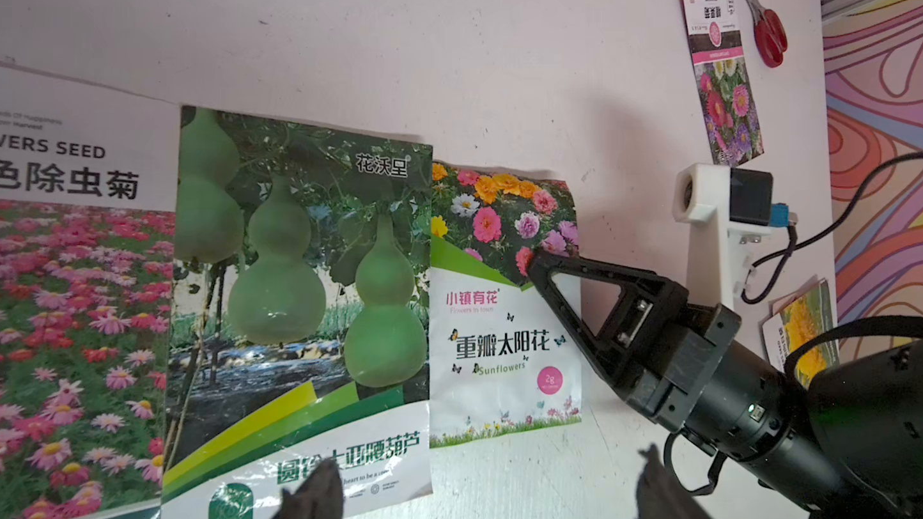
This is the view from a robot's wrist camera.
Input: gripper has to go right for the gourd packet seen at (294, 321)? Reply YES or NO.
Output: NO.
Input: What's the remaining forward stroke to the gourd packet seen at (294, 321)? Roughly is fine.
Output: 0.10 meters.
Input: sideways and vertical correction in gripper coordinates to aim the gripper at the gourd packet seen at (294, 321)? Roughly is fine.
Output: Left 0.09 meters and down 0.03 meters.
